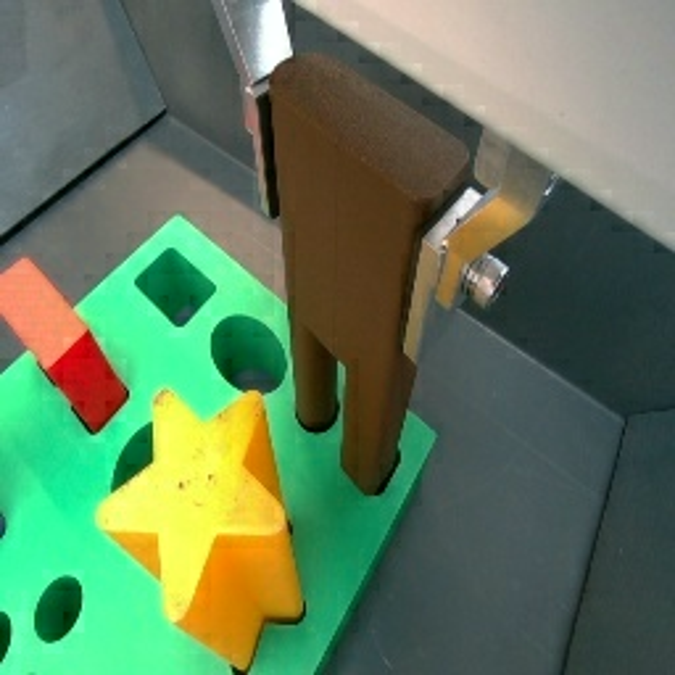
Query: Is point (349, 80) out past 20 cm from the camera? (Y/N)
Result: N.
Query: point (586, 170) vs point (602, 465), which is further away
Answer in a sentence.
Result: That would be point (602, 465).
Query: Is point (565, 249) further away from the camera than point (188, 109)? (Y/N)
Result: N.
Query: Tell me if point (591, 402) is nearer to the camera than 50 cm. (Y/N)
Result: Y.
